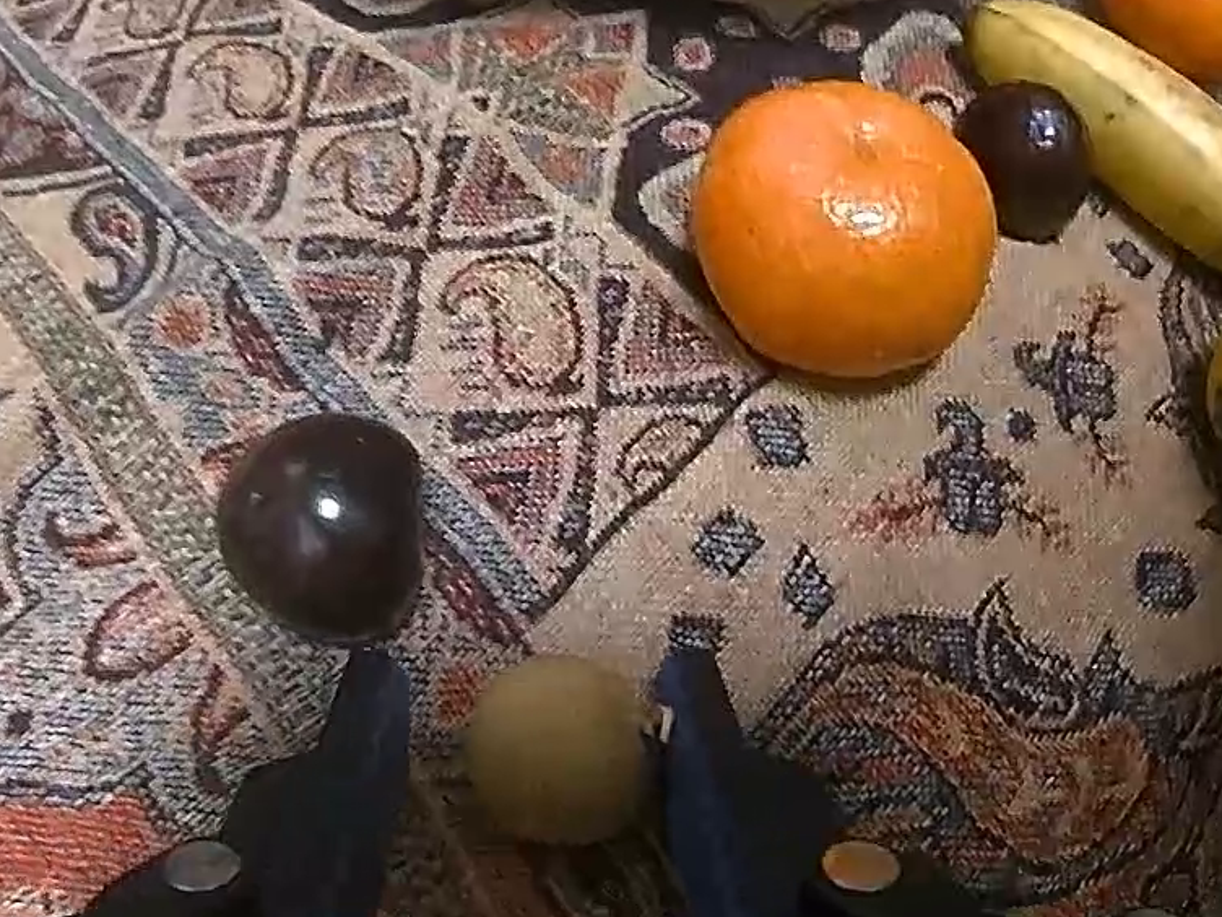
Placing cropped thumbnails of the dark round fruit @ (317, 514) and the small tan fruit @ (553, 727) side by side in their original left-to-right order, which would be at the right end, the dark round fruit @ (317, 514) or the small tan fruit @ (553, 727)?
the small tan fruit

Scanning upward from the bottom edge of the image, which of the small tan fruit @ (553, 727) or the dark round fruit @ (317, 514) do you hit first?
the small tan fruit

